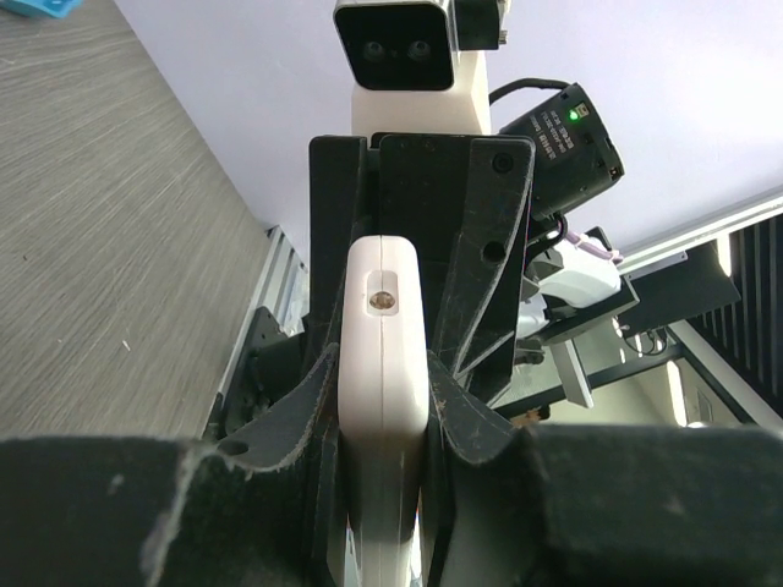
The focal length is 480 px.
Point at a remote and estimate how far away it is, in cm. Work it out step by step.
Position in the image: (384, 319)
Opposite edges: (338, 410), (428, 410)
Apparent span = 428 - 338 = 90 px
True span ≈ 1.6 cm
Distance = focal length * true span / apparent span = 480 * 1.6 / 90 = 8.5 cm
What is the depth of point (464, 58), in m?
0.189
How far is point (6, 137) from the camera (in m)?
0.321
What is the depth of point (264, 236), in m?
0.683
